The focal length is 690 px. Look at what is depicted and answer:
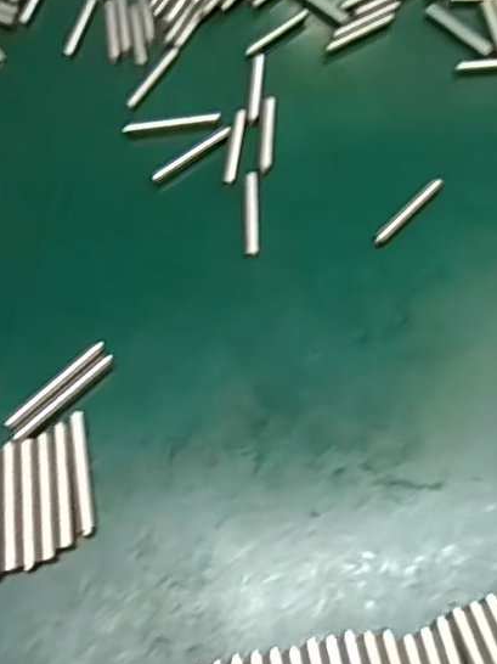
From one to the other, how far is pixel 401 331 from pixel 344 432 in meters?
0.07

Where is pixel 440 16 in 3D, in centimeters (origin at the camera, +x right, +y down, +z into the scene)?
(13.8, -22.6, 48.9)

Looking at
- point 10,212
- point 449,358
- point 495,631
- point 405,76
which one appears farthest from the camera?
point 405,76

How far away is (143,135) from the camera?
1.430 ft

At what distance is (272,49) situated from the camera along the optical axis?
18.44 inches

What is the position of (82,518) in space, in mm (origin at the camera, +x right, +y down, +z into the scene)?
(-74, 83, 315)

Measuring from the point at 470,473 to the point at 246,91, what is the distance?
0.28 metres

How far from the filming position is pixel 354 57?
468 millimetres

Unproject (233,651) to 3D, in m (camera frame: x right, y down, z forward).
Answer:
(-0.006, 0.133, 0.292)

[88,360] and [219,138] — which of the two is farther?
[219,138]

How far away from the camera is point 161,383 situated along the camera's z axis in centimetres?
35.0

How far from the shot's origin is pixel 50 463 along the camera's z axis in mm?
329

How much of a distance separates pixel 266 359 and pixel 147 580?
118mm

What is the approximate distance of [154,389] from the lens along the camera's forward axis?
0.35 metres

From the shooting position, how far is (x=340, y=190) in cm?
41.1

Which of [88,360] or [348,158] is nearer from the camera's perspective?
[88,360]

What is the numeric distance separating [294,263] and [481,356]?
112 millimetres

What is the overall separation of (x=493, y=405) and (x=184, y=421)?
15.6 cm

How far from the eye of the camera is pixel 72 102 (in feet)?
1.49

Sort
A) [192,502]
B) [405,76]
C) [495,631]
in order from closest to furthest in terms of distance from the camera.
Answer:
[495,631]
[192,502]
[405,76]

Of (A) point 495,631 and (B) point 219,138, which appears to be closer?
(A) point 495,631

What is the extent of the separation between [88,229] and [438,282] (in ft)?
0.67

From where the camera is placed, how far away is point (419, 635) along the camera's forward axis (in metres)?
0.29
